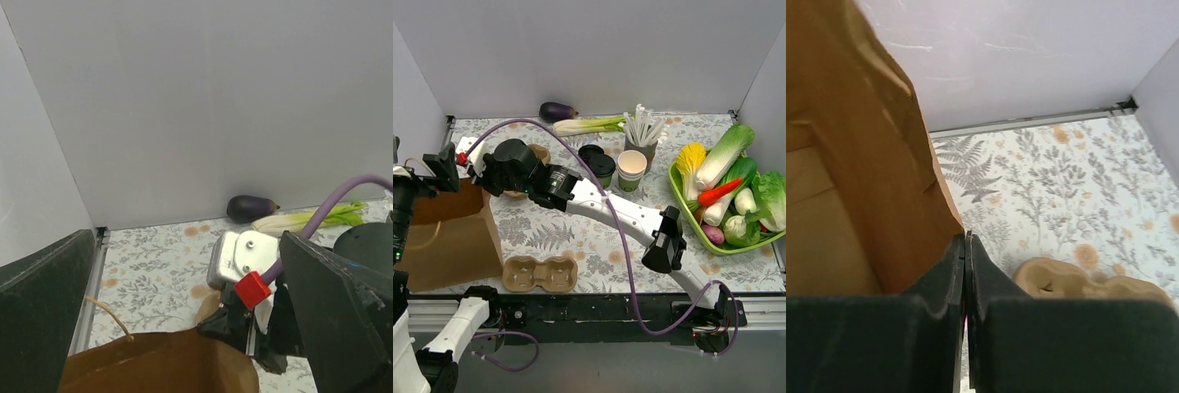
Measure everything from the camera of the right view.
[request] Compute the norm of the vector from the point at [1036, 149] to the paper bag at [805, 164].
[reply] about 14.6 in
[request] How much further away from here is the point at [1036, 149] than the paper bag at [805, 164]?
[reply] about 9.4 in
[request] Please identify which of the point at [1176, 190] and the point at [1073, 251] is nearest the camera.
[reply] the point at [1073, 251]
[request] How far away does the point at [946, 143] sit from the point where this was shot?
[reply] about 20.8 in
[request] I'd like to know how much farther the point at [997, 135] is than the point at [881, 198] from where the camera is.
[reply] about 12.6 in
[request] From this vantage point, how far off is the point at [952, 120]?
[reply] about 22.5 in
